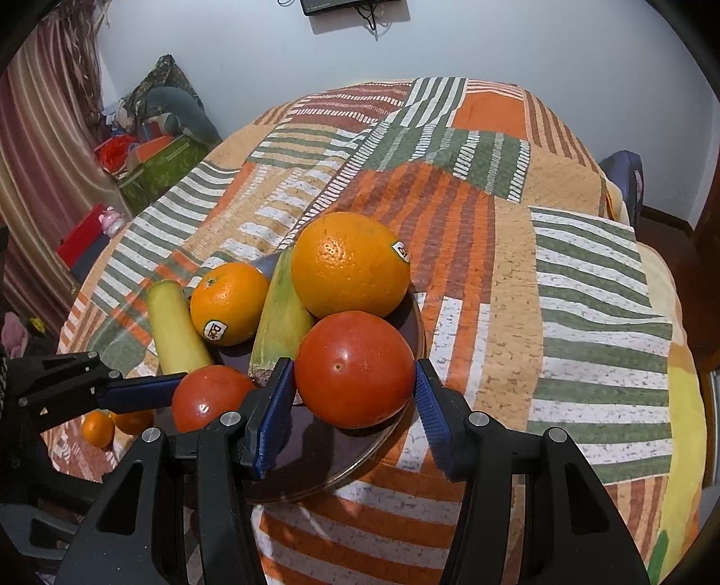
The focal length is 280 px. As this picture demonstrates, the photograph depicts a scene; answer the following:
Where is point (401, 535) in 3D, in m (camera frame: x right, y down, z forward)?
(0.023, 0.109, 0.091)

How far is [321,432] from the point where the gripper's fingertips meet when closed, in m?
0.036

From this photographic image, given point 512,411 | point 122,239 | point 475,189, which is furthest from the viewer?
point 122,239

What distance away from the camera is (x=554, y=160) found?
0.840 ft

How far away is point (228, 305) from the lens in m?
0.164

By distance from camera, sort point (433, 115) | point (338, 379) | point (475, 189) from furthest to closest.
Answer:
point (433, 115), point (475, 189), point (338, 379)

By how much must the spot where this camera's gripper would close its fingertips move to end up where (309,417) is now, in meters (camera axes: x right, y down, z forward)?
(-0.024, 0.029, 0.012)

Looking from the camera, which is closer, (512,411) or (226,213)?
(512,411)

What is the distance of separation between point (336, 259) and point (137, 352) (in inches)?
9.23

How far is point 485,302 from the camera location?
0.528 ft

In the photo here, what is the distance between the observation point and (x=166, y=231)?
32.9 centimetres

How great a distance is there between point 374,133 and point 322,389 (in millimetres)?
362

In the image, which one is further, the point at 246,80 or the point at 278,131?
the point at 246,80

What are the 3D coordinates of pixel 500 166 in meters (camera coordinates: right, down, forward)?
(0.175, -0.156, 0.268)

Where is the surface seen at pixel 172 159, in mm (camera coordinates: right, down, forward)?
(-953, -736, 1113)

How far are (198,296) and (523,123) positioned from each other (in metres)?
0.492

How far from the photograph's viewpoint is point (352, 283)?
0.433 feet

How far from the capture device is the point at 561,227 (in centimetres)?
18.2

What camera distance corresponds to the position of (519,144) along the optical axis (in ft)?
0.877

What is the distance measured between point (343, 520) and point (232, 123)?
1680 mm

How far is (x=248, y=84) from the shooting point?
1.017m

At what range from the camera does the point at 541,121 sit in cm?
31.4

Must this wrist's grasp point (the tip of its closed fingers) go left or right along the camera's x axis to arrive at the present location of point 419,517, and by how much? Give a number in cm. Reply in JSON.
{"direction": "right", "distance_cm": 3.0}

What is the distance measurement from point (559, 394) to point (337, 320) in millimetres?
131

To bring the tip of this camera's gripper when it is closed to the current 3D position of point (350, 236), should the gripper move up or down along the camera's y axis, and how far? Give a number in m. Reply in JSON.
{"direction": "up", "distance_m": 0.068}

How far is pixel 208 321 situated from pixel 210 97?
5.240 ft

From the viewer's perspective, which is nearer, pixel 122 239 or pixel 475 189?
pixel 475 189
